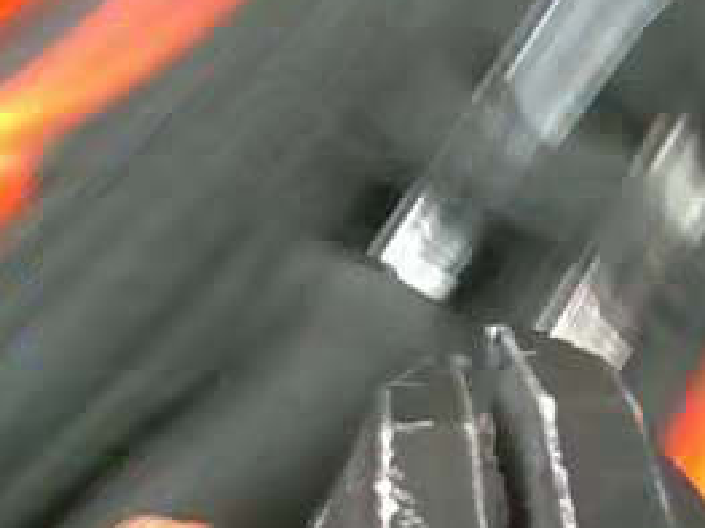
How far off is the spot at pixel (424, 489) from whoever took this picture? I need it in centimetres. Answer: 8.9 centimetres.
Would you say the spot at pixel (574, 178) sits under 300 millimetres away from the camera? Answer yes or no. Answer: Yes.
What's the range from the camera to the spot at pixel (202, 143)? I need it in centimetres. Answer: 12.4 centimetres.
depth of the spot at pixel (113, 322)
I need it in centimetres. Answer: 10.7 centimetres.
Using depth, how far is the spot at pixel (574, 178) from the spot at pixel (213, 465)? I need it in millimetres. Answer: 62 millimetres.
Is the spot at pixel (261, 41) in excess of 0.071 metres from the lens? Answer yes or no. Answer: Yes.
